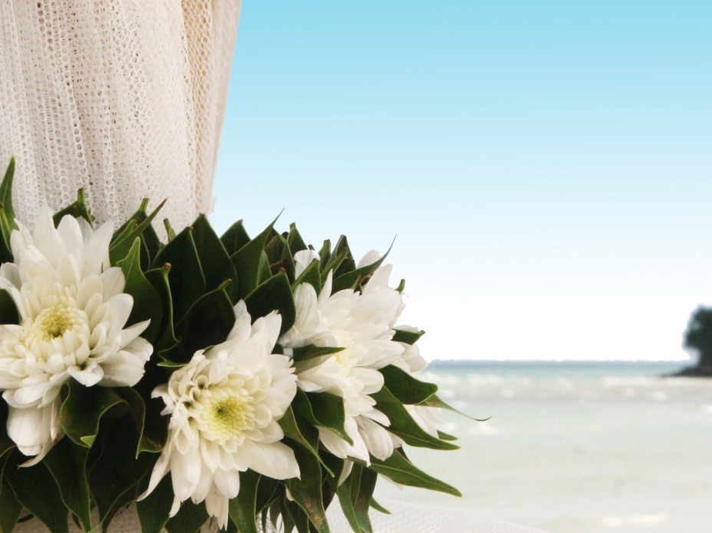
How far back from the lens is the pointed green leaf seen at (46, 508)?
Around 69.9 cm
Based on this photo, what's the distance between the wreath of leaves and flowers seen at (62, 377) and the pointed green leaf seen at (46, 508)?
Around 6.4 cm
